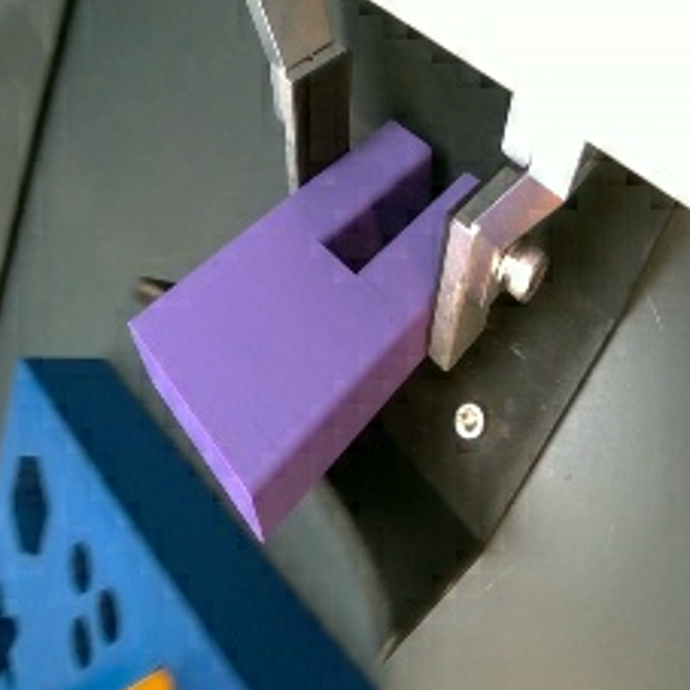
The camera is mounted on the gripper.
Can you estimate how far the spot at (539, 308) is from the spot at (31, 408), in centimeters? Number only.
25.5
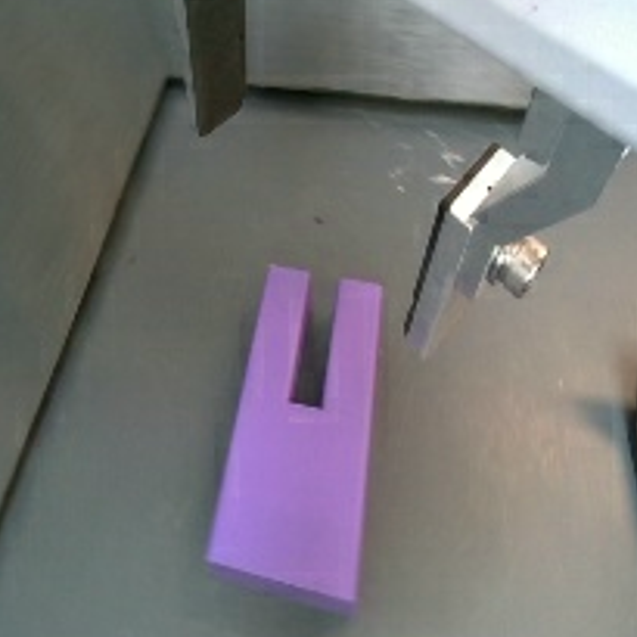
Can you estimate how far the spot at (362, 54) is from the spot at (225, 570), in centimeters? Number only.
22.9
